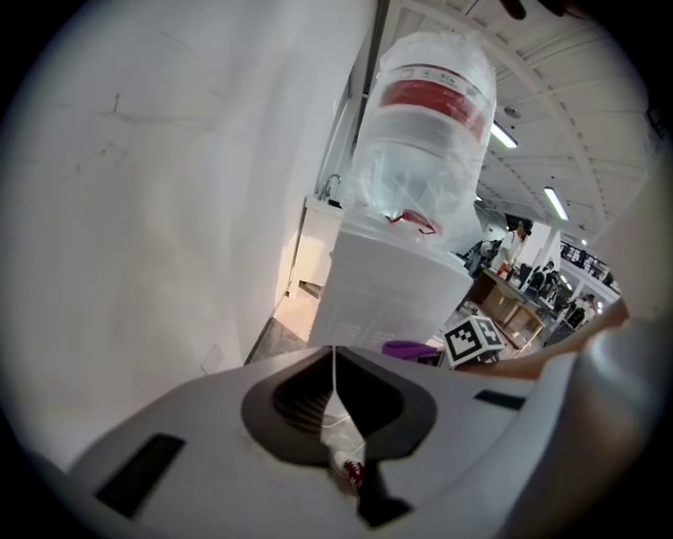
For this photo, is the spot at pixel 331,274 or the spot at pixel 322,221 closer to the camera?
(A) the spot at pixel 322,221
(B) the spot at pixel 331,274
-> (B) the spot at pixel 331,274
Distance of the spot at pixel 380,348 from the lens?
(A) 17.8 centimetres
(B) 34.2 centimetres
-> (B) 34.2 centimetres
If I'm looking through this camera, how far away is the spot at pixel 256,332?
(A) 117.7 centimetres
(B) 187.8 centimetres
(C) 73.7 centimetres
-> (C) 73.7 centimetres
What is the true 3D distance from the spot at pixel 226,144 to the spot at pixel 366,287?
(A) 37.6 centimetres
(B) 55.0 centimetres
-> (A) 37.6 centimetres
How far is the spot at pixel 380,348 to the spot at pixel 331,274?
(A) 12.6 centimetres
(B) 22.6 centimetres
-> (B) 22.6 centimetres
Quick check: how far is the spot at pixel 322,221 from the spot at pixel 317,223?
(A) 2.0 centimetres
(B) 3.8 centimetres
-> (B) 3.8 centimetres
